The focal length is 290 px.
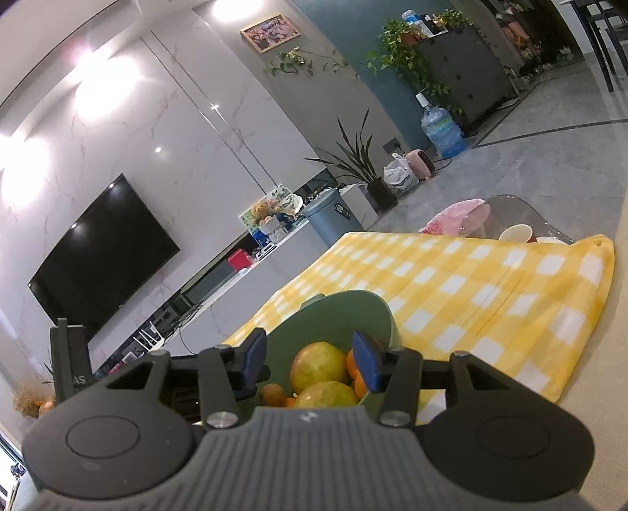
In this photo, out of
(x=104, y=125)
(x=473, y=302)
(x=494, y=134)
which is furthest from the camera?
(x=494, y=134)

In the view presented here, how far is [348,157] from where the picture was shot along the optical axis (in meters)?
2.023

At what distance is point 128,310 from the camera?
1.849m

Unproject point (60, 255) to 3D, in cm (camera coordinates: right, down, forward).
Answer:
(-180.1, -7.1, 156.4)

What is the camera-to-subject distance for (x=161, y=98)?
1.728 metres

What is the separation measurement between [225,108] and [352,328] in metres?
2.096

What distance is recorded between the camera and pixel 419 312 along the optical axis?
1.065 feet

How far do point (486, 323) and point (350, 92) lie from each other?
2394 mm

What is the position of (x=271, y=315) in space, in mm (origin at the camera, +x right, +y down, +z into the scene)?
(-82, 109, 636)

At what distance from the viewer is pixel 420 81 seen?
2.085 metres

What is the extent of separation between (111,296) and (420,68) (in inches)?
120.33

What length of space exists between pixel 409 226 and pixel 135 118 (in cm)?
203.7

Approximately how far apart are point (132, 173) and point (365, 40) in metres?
2.261

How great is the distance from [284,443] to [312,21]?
9.434 feet

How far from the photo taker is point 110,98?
5.239ft

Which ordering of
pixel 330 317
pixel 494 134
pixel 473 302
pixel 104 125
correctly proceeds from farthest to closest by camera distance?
1. pixel 494 134
2. pixel 104 125
3. pixel 330 317
4. pixel 473 302

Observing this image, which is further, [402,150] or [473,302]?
[402,150]

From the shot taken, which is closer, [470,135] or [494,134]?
[494,134]

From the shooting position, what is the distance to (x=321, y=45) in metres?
1.995

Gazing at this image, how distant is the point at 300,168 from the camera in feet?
6.889

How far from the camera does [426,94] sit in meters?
2.094

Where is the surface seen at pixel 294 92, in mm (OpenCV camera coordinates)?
(-117, -1350, 2023)
